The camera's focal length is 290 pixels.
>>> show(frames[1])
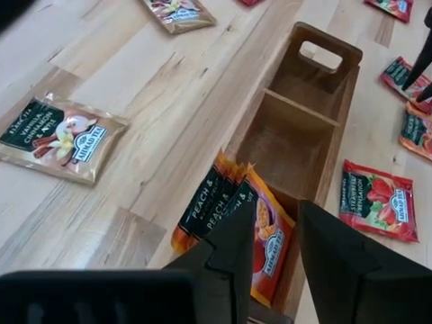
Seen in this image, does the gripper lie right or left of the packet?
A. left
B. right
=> A.
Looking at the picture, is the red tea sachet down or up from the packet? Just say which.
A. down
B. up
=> B.
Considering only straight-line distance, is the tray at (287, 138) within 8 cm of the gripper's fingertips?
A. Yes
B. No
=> B.
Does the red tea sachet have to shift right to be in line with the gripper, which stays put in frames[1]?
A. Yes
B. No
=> B.
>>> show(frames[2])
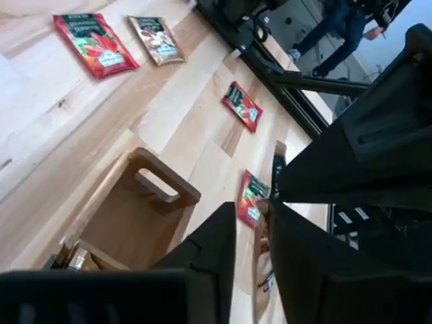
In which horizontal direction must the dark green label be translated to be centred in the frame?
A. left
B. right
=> B.
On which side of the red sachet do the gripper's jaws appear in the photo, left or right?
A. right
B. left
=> A.
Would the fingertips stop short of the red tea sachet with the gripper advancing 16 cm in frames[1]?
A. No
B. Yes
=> B.
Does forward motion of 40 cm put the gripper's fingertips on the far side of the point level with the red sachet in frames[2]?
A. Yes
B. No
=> A.
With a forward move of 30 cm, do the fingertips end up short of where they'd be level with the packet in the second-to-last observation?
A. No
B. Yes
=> A.
